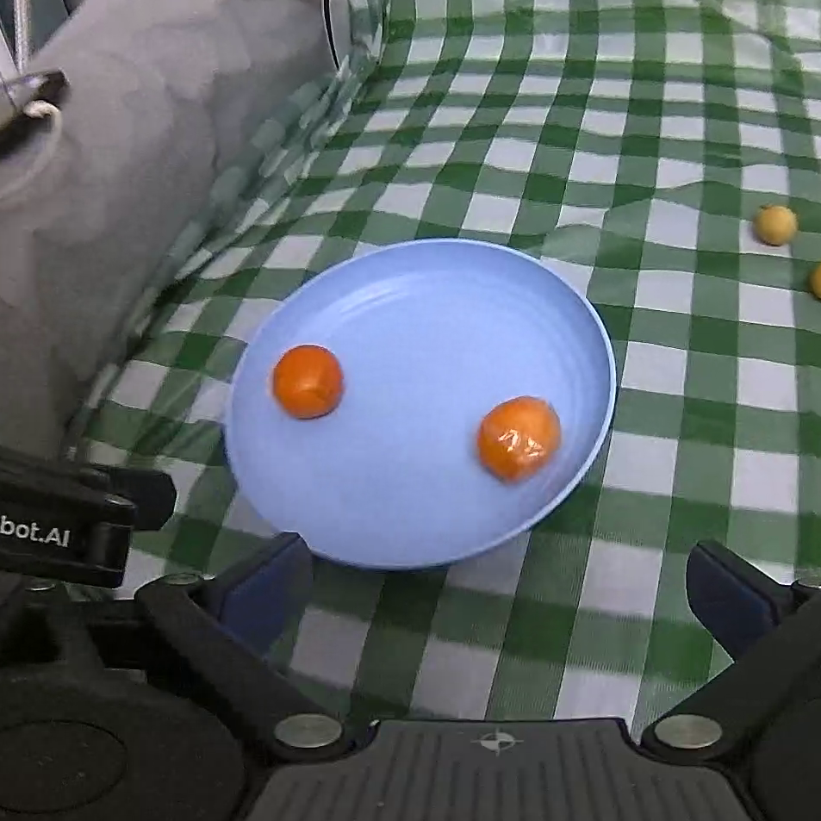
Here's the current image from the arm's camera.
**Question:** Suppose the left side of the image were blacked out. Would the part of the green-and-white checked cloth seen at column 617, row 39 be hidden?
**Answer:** No

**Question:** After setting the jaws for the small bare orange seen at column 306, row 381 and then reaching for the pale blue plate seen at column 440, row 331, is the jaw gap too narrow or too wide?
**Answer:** Too narrow

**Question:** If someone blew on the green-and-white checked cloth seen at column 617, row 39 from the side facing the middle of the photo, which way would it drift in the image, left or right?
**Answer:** Right

